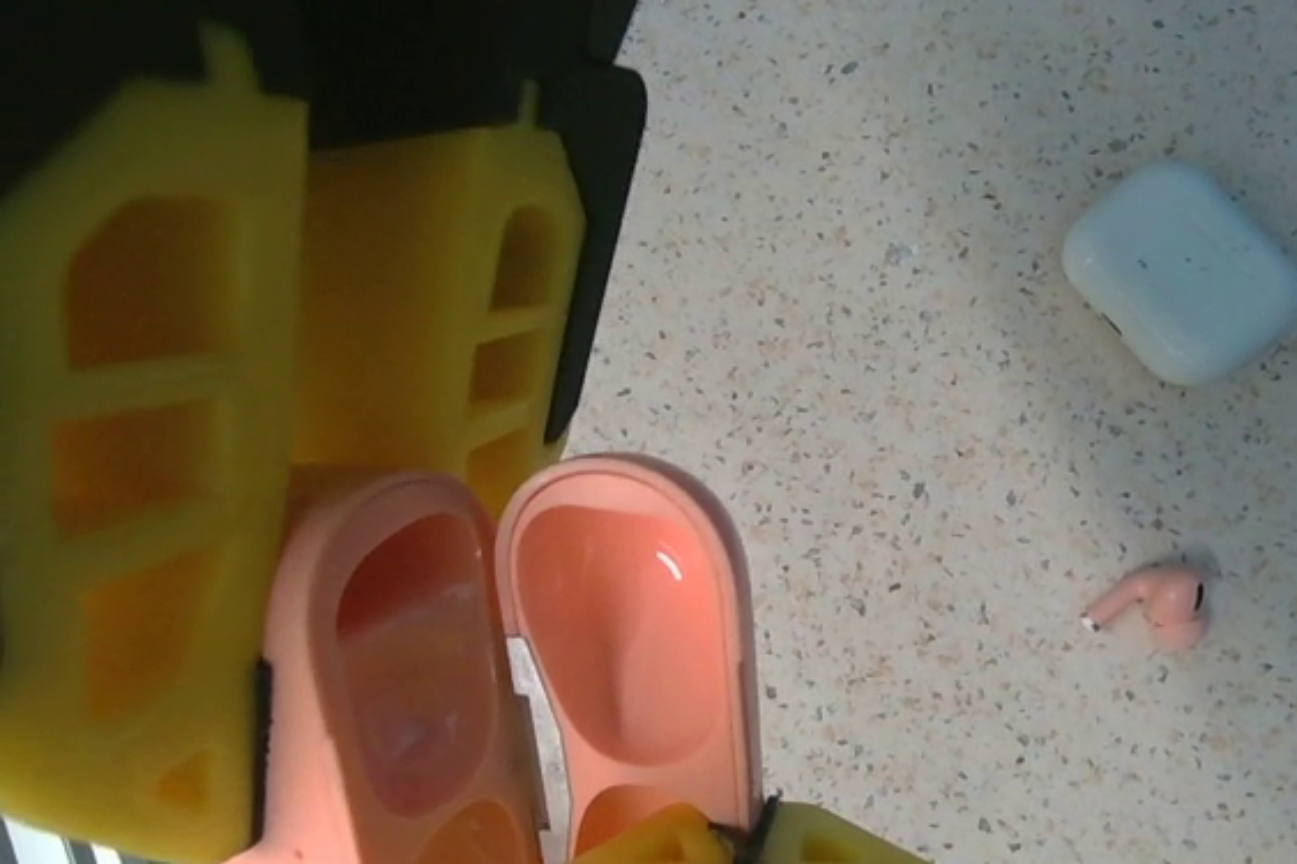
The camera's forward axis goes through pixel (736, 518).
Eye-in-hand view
> How is the open lid positioned relative to the camera? Give its x, y, z in cm, where the axes are x right, y down, z forward.
(-1.0, 1.1, 8.3)
